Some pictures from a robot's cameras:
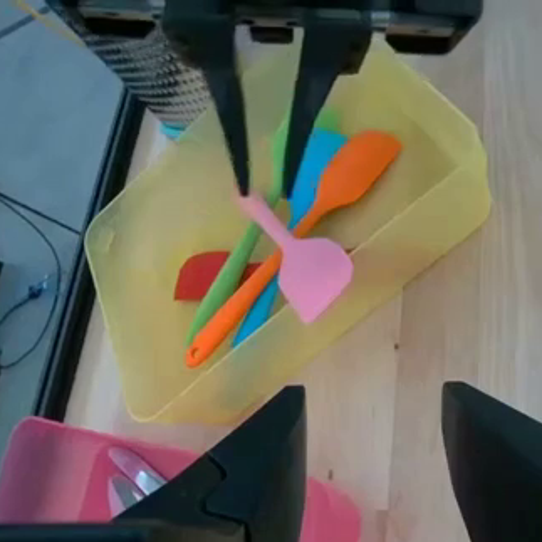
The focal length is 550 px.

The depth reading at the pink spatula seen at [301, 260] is 11 inches.
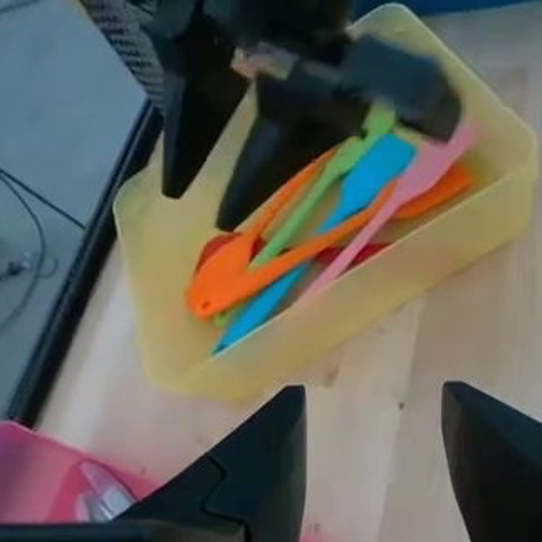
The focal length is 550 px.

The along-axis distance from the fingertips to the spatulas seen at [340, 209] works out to 11 inches.
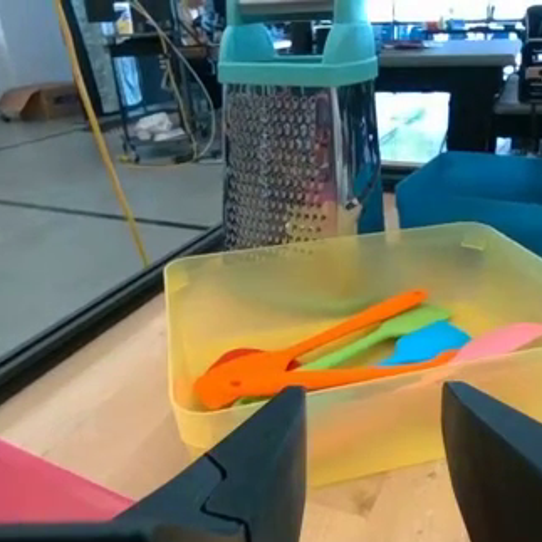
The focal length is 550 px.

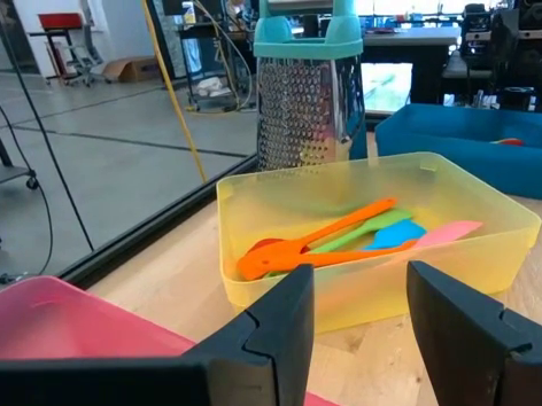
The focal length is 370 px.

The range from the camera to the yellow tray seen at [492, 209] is 13 inches.
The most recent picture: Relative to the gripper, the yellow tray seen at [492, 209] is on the right.
